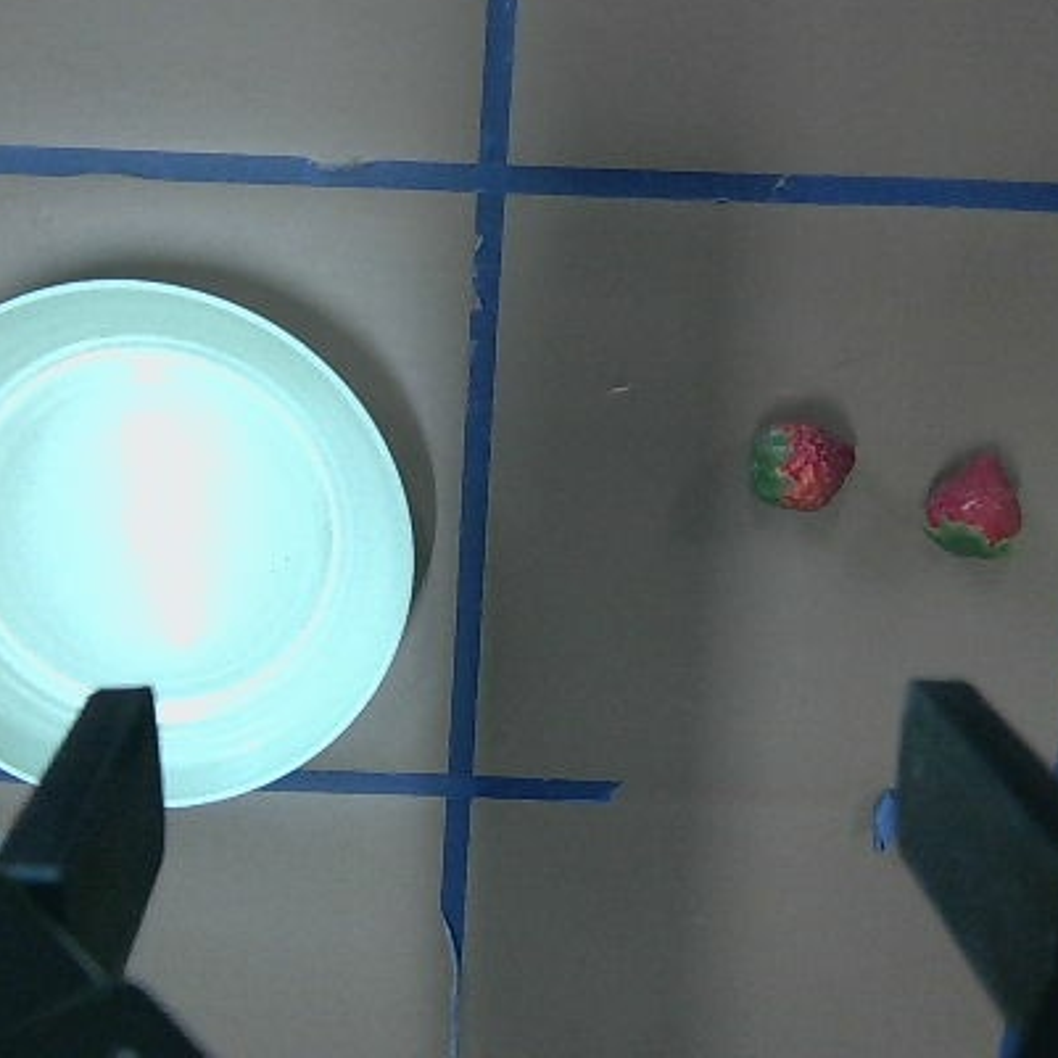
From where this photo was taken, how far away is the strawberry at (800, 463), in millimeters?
The depth is 424 mm.
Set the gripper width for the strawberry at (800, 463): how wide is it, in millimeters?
Somewhere near 34 mm.
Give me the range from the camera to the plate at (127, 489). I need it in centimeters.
Estimated at 45.0 cm.
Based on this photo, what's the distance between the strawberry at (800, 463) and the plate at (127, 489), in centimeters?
About 23.9 cm.
